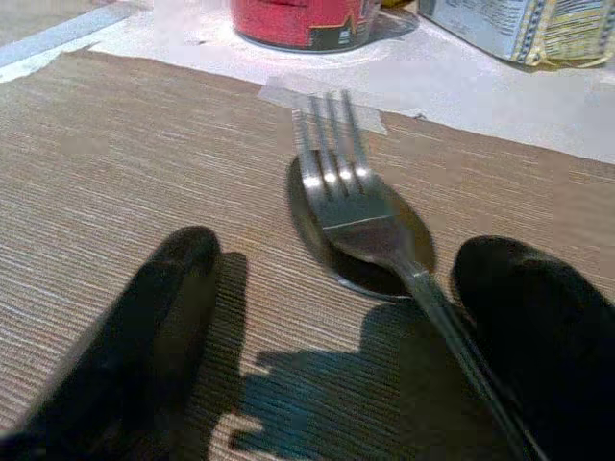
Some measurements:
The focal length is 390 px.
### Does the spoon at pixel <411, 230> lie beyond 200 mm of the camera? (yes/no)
No

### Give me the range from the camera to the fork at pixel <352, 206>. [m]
0.119 m

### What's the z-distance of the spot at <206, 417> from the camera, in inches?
3.3 in

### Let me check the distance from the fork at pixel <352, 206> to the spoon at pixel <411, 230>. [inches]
0.8 in

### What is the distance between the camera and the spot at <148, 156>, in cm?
15.1 cm

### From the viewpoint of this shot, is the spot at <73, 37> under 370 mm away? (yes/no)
Yes

